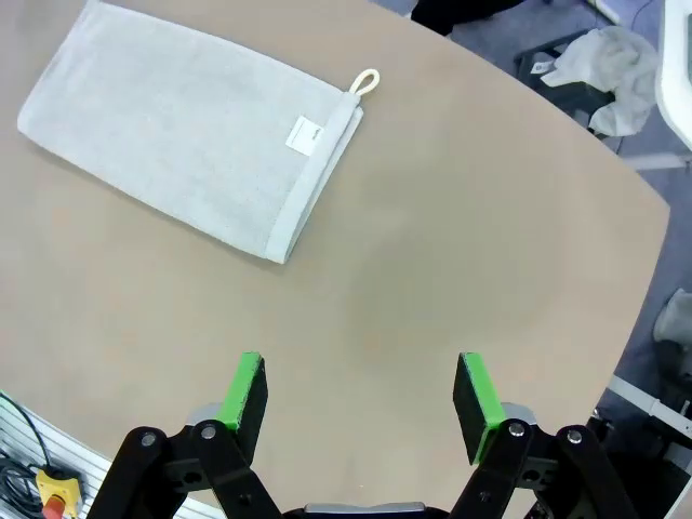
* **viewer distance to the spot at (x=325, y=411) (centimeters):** 39.6
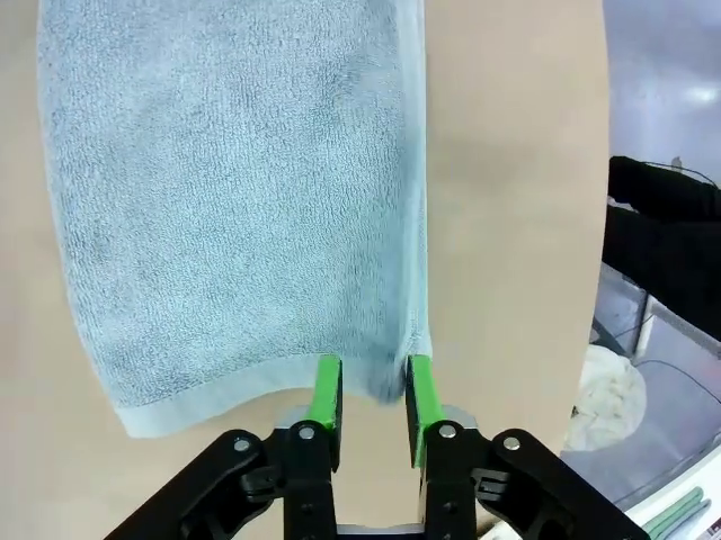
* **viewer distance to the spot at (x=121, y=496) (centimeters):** 21.1
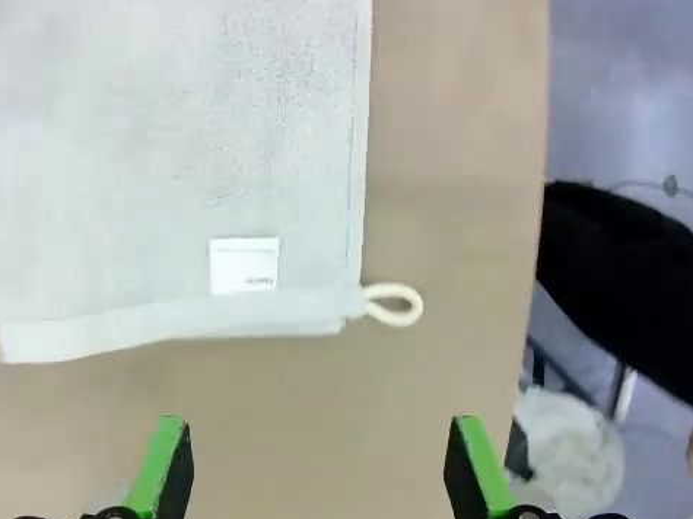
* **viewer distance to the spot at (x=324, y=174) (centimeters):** 24.4
